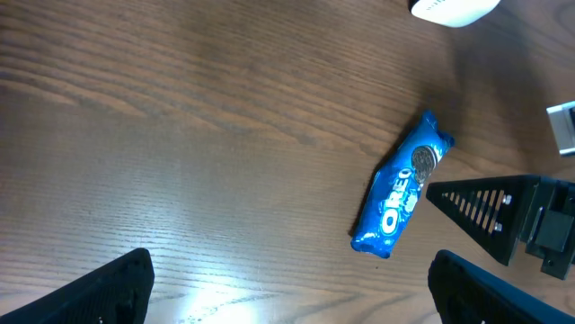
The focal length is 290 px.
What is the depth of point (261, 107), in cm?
32.3
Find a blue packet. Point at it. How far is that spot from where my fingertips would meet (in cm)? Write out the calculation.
Where the fingertips would meet: pixel (287, 266), depth ≈ 9.5 cm
Blue packet: pixel (402, 175), depth ≈ 34.5 cm
Forward = object depth − fingertip depth = 34.5 − 9.5 = 25.0 cm
Right of the fingertips ≈ 13.3 cm
Down from the fingertips ≈ -1.8 cm
Total distance = √(forward² + right² + down²) = √(25.0² + 13.3² + (-1.8)²) = 28.4 cm
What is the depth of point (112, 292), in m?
0.075
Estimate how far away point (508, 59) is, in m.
0.418
